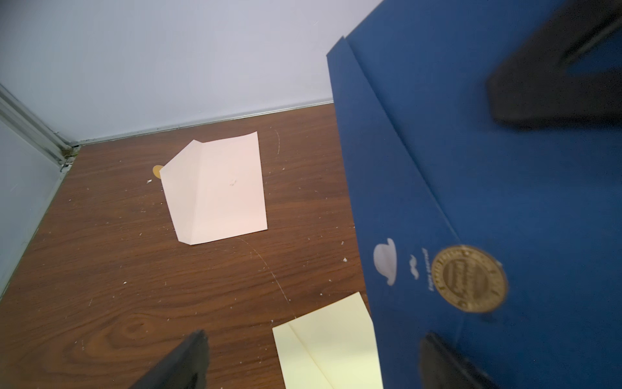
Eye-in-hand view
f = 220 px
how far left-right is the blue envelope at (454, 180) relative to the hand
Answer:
My estimate is 2.0 inches to the right.
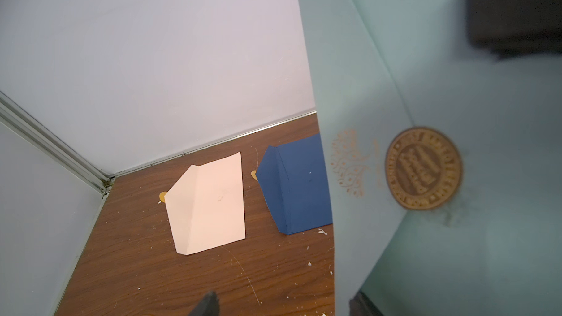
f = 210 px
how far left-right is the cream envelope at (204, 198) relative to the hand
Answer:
My estimate is 6.5 inches to the left.
